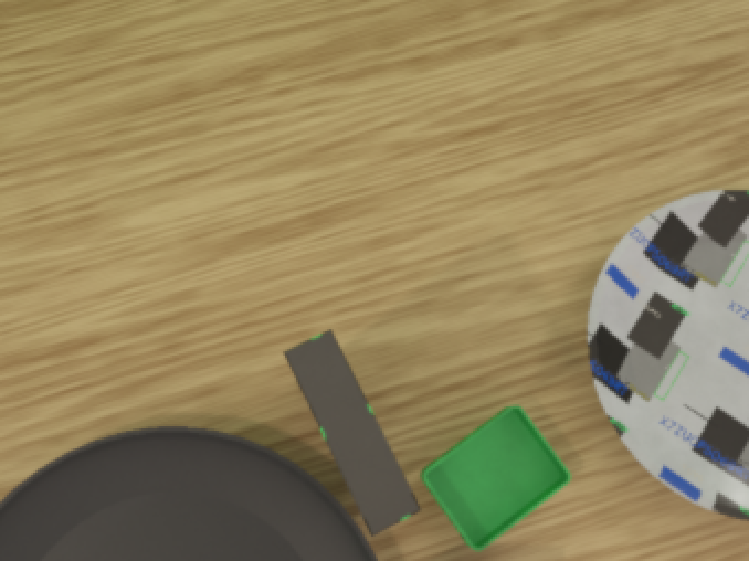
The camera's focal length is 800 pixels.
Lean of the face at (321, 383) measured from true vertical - 90°
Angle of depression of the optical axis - 79°
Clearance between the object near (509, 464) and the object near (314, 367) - 1.7 centimeters
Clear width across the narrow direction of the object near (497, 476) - 4.5 centimeters
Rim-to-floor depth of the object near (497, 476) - 1.4 centimeters
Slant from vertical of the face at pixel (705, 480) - 61°
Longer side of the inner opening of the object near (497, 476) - 6.2 centimeters
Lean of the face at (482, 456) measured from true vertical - 90°
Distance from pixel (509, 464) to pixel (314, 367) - 18.4 centimeters
